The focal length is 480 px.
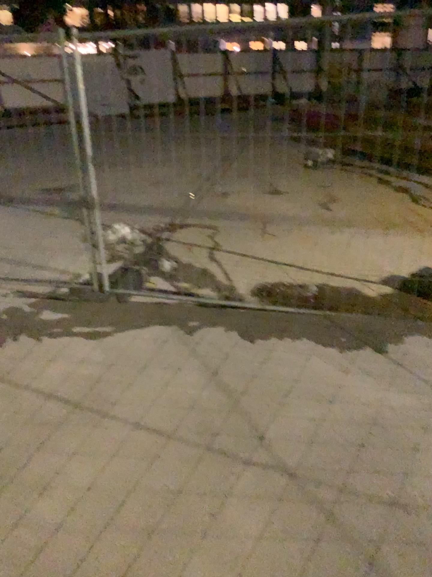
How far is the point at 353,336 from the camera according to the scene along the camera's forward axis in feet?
9.64

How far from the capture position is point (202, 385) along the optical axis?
8.34 ft

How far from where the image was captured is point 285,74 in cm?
278

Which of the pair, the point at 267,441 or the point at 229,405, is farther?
the point at 229,405

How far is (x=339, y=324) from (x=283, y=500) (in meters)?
1.52

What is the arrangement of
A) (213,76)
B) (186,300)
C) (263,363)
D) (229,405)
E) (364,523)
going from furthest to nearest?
(186,300) → (213,76) → (263,363) → (229,405) → (364,523)

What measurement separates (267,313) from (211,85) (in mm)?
1525

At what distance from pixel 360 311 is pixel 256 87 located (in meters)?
1.74

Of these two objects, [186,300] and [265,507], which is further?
[186,300]

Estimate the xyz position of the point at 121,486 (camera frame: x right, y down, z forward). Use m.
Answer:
(-0.37, 0.81, 1.91)

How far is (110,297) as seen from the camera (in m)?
3.84

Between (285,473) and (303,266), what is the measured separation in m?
2.74

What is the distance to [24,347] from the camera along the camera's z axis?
124 inches

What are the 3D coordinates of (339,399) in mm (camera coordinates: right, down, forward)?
(614, 574, 2355)

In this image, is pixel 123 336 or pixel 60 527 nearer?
pixel 60 527

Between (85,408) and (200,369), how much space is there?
65 cm

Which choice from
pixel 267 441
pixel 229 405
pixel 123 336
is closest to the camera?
pixel 267 441

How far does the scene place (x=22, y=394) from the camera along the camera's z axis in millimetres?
2596

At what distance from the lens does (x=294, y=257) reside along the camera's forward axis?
4547 mm

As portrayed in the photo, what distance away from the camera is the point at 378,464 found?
1.94 metres

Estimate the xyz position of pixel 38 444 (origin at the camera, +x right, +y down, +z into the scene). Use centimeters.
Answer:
(-81, 74, 219)

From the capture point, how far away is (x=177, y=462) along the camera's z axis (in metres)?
2.02

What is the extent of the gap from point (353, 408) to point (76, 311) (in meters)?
2.21
